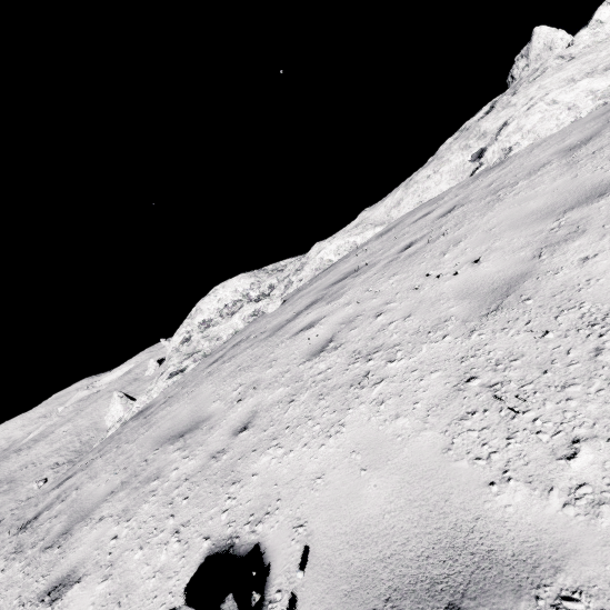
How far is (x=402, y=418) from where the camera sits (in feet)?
9.09

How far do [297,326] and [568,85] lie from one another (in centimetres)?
803

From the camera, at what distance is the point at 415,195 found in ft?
34.4

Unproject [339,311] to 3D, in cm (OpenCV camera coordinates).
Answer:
(52, 11, 543)

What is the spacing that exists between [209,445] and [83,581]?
165cm

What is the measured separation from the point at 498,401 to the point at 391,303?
2.31 metres

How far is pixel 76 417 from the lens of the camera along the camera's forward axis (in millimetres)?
65867

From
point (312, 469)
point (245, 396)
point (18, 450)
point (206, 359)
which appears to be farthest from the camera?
point (18, 450)

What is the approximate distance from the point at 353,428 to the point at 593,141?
5.70m

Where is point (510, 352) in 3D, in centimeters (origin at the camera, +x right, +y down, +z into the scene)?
(155, 36, 270)

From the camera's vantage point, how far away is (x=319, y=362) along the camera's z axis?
4.38 metres

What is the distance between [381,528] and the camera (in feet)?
6.89

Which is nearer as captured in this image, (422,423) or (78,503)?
(422,423)

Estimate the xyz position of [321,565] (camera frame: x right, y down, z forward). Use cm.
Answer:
(10, 158, 211)

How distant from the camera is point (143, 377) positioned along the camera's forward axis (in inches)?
2718

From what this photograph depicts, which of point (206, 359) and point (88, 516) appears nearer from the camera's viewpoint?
point (88, 516)

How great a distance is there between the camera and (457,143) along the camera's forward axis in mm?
11046

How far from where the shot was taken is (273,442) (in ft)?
11.5

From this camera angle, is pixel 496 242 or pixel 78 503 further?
pixel 78 503

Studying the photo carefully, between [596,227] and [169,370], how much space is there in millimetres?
10575

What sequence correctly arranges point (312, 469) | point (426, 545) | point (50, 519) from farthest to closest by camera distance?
point (50, 519) → point (312, 469) → point (426, 545)

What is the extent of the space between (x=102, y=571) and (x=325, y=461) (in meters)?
2.47

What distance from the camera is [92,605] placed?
2957mm
